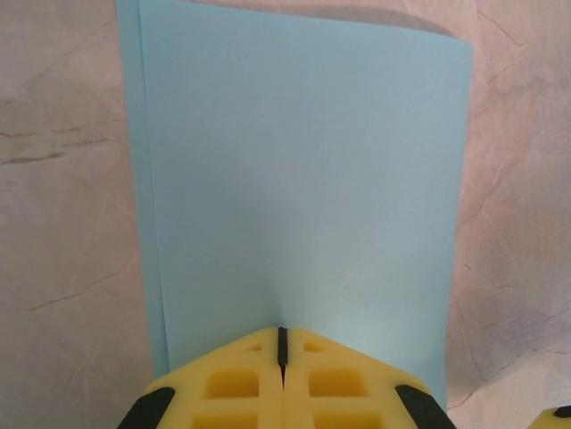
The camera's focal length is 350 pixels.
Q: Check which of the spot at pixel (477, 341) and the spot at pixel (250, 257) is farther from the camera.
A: spot at pixel (477, 341)
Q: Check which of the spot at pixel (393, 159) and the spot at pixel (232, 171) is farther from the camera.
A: spot at pixel (393, 159)
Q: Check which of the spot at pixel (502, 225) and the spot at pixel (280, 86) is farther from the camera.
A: spot at pixel (502, 225)
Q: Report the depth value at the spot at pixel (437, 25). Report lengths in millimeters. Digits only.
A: 103
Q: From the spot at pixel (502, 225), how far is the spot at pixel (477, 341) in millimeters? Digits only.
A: 50
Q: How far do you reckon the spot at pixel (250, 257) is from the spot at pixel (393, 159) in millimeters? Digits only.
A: 50
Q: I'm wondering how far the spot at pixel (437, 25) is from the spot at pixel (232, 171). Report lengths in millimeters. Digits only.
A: 77
